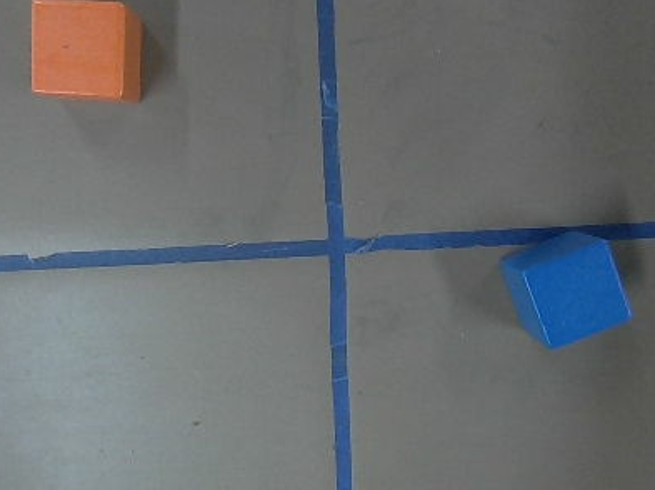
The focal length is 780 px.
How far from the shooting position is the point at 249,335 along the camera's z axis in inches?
18.84

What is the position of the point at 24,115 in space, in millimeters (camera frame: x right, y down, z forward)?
(-180, -77, 457)

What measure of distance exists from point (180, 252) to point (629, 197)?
0.272m

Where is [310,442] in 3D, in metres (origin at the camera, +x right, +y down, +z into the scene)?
(-0.010, 0.126, 0.488)

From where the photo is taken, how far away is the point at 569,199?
0.479 metres

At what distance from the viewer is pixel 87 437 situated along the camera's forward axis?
48.0cm

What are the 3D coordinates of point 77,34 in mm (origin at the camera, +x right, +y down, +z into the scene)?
(-131, -110, 407)

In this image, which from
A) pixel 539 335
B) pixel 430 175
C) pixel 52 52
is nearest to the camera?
pixel 52 52

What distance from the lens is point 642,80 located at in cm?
47.4

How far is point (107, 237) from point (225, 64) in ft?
0.412

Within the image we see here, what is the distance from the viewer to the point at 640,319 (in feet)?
1.607

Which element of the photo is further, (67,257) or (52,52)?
(67,257)

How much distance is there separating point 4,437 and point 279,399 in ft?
0.586

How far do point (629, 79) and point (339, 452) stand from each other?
0.284 meters

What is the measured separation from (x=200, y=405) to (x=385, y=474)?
0.416ft

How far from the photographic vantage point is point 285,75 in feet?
1.520

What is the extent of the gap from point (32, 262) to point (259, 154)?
0.154 metres

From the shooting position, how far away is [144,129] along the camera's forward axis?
46.2 cm

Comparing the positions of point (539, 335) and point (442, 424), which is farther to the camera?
point (442, 424)

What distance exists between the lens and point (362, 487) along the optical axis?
0.493 metres

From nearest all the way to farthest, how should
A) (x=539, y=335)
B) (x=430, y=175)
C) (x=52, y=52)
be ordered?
(x=52, y=52), (x=539, y=335), (x=430, y=175)

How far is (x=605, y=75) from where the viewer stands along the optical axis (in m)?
0.473
